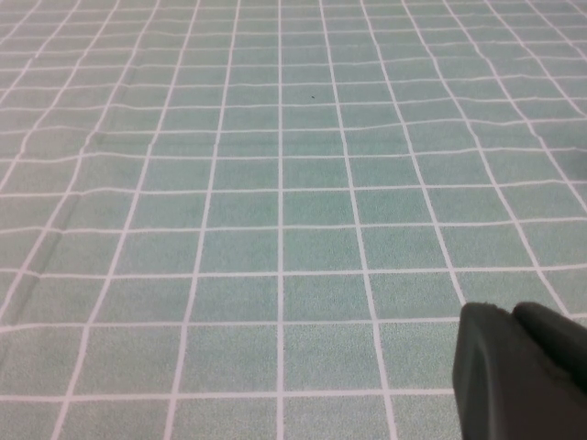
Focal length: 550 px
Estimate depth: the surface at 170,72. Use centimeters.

Depth: 52.3 cm.

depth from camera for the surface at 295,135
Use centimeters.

Roughly 43.2 cm from the viewpoint.

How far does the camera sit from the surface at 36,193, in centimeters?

Looks like 38.0 cm.

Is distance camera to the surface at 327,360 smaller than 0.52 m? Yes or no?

Yes.

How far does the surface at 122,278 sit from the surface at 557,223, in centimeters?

Somewhere around 26.4 cm.

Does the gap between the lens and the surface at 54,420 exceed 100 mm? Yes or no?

Yes.

